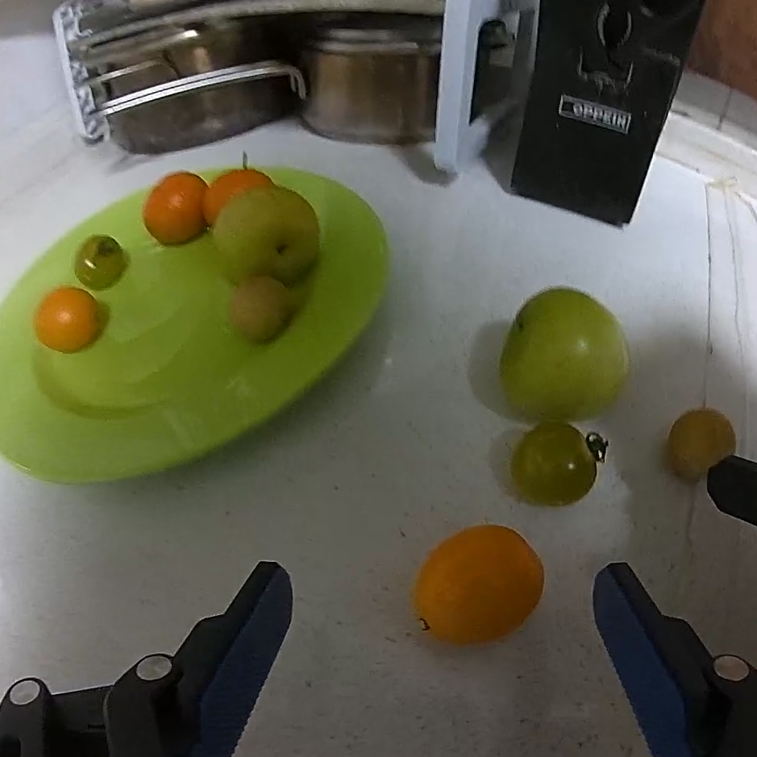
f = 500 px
Input: After turning the image 90 degrees clockwise, is the fruit at (x=478, y=584) above or below the round orange at (x=173, y=206)?
Output: below
Input: With pixel x growing to the right, is the x of the round orange at (x=173, y=206) minus the x of the black knife block at (x=594, y=72) negative or positive?
Output: negative
Input: A caption banner slides in from one edge of the photo. From which edge, bottom or top, must it come to cover the round orange at (x=173, y=206) before the fruit at (x=478, y=584)?
Output: top
